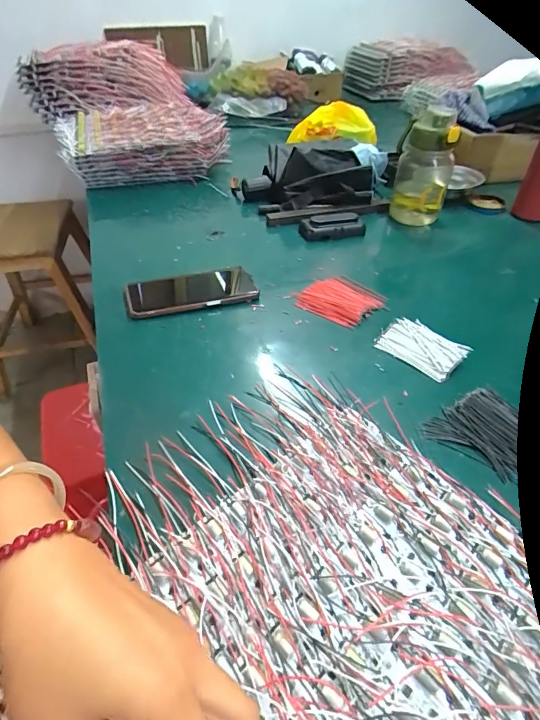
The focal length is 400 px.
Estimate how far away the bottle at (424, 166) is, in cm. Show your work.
Endpoints: (440, 107), (410, 227)
Real size ~ 20.9 cm
Apparent size = sqrt((440 - 410)**2 + (227 - 107)**2) = 124 px
Depth = focal length * real size / apparent size = 400 * 20.9 / 124 = 67.4 cm
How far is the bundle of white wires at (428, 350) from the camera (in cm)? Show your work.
Endpoints: (386, 328), (457, 367)
Real size ~ 9.1 cm
Apparent size = sqrt((457 - 386)**2 + (367 - 328)**2) = 81 px
Depth = focal length * real size / apparent size = 400 * 9.1 / 81 = 44.9 cm
